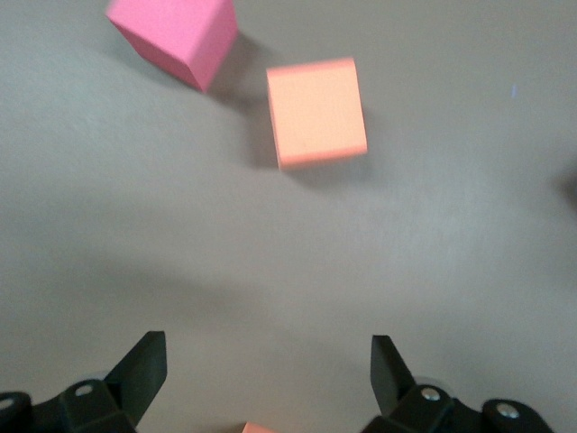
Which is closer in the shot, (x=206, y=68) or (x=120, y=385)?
(x=120, y=385)

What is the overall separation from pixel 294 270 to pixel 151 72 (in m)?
0.201

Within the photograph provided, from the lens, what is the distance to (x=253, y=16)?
0.288 metres

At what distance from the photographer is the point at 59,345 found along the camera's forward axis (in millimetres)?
285

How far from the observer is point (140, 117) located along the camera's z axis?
0.932 feet

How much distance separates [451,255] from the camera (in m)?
0.305

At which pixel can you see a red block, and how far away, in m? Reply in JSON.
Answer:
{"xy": [176, 37], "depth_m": 0.228}

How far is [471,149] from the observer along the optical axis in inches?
11.92

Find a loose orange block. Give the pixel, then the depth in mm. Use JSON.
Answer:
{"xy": [315, 109], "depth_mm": 234}

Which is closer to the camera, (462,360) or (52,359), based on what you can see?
(52,359)

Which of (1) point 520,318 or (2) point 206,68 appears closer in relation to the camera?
(2) point 206,68

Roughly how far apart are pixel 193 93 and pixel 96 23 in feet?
0.310

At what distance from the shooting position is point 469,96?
11.85 inches

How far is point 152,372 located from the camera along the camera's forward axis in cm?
13.5

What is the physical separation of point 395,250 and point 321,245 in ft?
0.212

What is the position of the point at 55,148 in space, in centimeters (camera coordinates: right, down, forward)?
(-19.1, -5.8, 28.0)

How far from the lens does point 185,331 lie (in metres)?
0.291

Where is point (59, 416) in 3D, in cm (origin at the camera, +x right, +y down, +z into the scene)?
(-6.5, 5.5, 9.8)

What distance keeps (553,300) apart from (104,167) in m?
0.407
